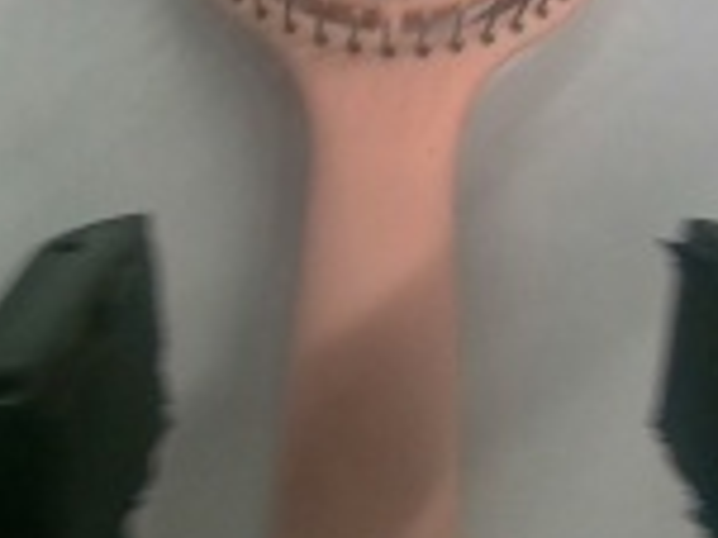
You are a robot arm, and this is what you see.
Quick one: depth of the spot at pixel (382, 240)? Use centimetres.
Maybe 14.5 cm.
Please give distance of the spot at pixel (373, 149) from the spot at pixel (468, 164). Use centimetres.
It's about 2.7 cm.
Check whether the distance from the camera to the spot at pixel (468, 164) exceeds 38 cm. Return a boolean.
false
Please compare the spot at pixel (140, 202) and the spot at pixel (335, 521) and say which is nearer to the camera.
the spot at pixel (335, 521)
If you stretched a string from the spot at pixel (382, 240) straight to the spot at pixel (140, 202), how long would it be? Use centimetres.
Around 4.5 cm, point to point.
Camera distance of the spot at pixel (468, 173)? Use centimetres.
The spot at pixel (468, 173) sits about 16.8 cm away.
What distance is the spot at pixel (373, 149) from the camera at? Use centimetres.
Maybe 14.7 cm.
